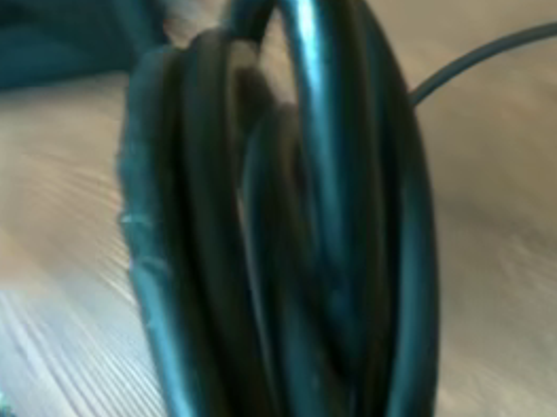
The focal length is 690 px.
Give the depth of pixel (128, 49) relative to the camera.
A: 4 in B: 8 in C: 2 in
A
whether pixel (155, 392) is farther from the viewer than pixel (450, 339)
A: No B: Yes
B
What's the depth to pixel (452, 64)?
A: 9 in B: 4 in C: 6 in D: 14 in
D
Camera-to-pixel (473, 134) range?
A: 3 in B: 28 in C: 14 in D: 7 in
C
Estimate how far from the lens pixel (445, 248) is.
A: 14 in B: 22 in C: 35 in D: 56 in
A
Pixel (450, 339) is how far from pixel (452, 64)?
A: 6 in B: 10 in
A
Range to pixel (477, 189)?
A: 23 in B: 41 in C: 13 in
C
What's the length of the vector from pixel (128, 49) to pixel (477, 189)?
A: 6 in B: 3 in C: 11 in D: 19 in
C
